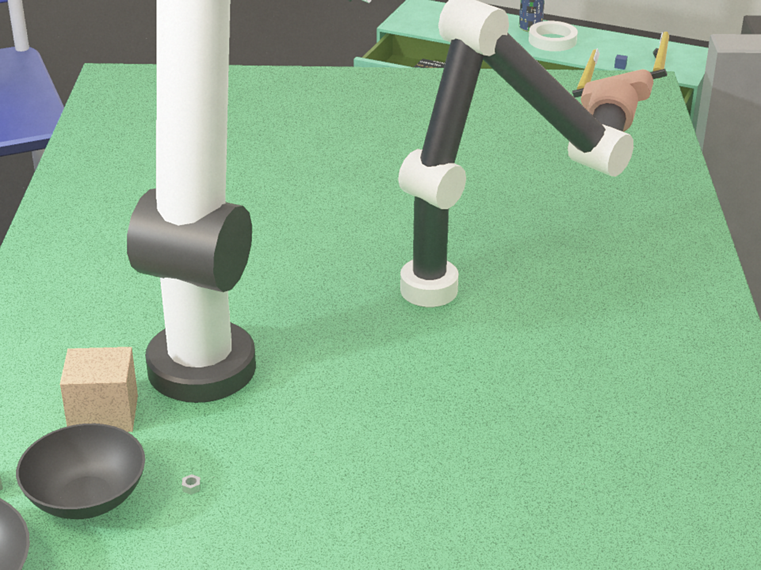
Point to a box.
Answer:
[100,387]

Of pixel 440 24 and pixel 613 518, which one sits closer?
pixel 613 518

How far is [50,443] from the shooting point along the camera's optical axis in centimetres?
152.9

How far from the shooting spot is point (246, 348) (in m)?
1.675

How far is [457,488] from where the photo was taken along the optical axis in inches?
60.02

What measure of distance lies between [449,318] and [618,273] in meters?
0.256

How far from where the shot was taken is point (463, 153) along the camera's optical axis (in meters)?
2.146

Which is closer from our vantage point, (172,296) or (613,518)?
(613,518)

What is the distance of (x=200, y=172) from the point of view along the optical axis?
151.7 cm

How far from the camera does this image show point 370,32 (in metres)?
4.069

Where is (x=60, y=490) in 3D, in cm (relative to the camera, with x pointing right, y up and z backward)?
(-34.9, -22.5, -151.4)

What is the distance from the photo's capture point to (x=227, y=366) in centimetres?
164.7

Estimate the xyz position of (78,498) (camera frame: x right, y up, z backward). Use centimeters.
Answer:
(-32.7, -23.2, -150.4)

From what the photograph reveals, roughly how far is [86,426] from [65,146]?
29.29 inches

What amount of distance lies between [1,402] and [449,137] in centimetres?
62.5

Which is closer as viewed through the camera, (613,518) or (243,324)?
(613,518)

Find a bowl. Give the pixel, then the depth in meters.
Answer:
[81,470], 1.539 meters

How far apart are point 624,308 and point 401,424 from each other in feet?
1.234

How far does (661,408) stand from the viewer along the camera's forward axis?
5.378 ft
